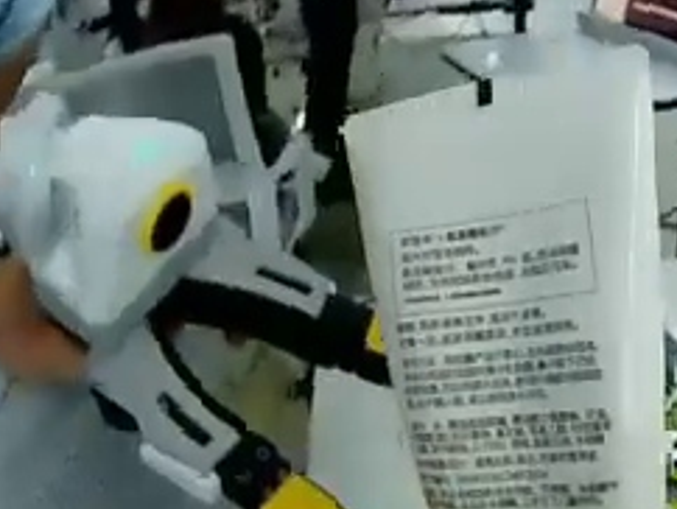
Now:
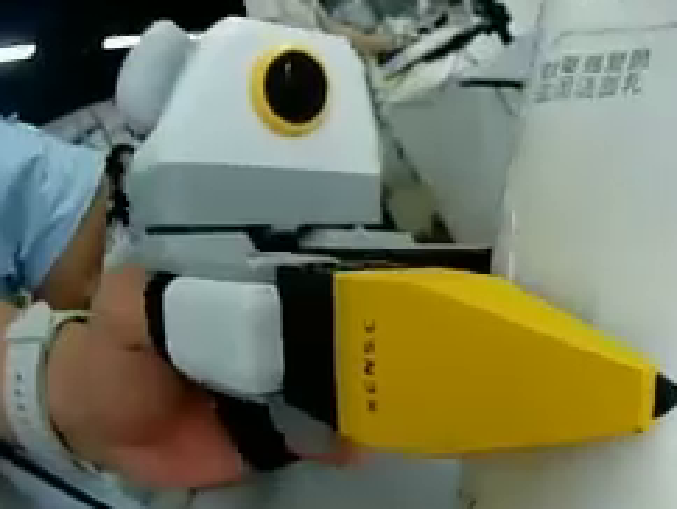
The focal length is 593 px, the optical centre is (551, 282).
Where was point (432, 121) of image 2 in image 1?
[419, 66]
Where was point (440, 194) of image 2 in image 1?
hidden
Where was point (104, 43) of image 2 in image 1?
out of view
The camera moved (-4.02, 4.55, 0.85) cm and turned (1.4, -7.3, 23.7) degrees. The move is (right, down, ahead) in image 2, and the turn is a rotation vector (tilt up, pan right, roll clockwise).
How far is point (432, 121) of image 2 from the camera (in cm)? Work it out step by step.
In image 1: (419, 66)
Lens distortion: too large to triangulate
Estimated depth ≈ 158.5 cm
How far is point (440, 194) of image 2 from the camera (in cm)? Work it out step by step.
In image 1: hidden, so can't triangulate
Estimated depth ≈ 171.2 cm
